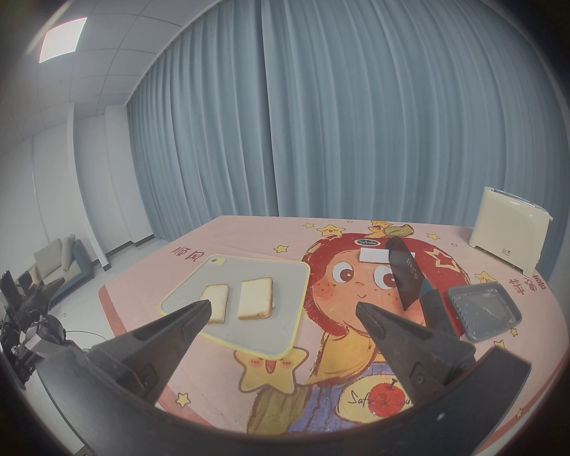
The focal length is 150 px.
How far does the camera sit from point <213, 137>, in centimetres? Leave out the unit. 117.3
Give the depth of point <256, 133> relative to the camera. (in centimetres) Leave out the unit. 95.8
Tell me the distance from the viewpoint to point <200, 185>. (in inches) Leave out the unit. 56.2
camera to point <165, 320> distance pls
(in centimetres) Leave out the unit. 5.6
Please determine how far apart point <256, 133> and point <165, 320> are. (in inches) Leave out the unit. 45.3
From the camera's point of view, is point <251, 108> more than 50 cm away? yes
